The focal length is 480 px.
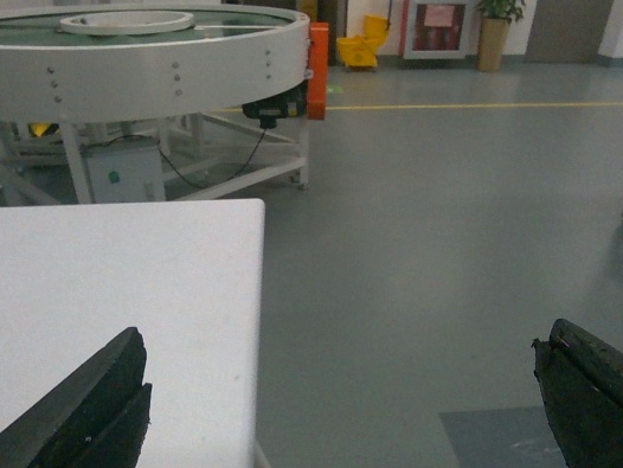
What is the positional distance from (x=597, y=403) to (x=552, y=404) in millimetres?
12

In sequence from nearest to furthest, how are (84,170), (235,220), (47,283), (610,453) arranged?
(610,453)
(47,283)
(235,220)
(84,170)

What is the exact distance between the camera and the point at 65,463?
69 millimetres

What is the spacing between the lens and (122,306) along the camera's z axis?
51.5cm

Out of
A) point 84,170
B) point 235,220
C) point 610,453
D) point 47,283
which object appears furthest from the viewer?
point 84,170

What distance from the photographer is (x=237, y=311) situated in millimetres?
507

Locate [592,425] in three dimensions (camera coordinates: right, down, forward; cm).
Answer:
(5.1, 3.5, 8.7)

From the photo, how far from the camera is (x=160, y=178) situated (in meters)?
1.783

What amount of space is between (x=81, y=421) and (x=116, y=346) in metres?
0.019

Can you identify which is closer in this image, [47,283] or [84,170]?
[47,283]

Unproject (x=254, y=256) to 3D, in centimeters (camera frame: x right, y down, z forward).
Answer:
(-7.2, 2.8, 59.7)

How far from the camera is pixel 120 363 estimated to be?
0.281 ft

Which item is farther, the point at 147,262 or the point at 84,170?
the point at 84,170

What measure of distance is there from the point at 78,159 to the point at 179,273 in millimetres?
1274

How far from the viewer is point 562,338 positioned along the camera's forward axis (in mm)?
96

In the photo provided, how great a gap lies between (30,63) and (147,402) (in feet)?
5.590

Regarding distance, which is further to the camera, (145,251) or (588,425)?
(145,251)

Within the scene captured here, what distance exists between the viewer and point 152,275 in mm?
564

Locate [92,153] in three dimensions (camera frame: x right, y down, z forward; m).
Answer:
(-0.764, -0.282, 1.657)

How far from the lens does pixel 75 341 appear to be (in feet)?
1.526

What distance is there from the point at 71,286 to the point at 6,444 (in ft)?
1.752

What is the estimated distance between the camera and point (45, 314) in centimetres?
50.2

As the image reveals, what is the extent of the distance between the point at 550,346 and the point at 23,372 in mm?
466
